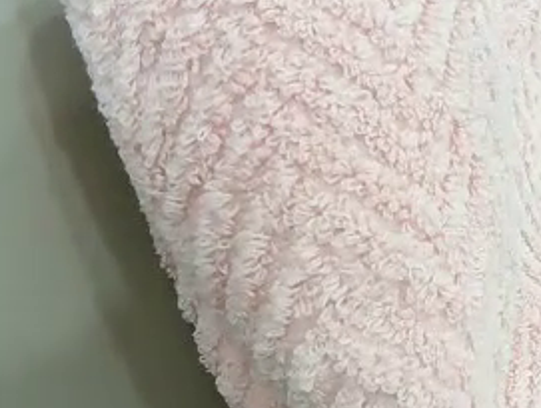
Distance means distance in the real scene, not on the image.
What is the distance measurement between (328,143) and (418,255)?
0.024 metres

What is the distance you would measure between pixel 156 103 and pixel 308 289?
4.0cm

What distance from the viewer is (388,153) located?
12.2cm

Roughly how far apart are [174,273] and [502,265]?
0.201 feet

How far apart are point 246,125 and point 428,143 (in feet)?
0.104

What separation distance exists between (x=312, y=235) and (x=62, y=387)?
0.216ft

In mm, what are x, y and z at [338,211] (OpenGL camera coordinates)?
(11, -1, -120)

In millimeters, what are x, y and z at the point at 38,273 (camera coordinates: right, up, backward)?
(-48, -13, -145)

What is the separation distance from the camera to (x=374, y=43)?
12.4cm

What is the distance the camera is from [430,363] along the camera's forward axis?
119mm

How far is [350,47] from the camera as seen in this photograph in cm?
12.3

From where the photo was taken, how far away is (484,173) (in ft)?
0.418

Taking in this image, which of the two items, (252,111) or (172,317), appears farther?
(172,317)

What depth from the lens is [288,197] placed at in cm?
12.0

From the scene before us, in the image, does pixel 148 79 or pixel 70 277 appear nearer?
pixel 148 79

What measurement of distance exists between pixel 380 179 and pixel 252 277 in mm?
27

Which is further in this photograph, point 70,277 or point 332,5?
point 70,277

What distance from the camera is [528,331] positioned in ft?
0.483

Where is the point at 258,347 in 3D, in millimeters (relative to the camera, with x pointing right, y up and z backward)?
(-2, -24, -121)

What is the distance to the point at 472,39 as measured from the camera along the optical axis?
0.439ft

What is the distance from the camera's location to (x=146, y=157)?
122 millimetres
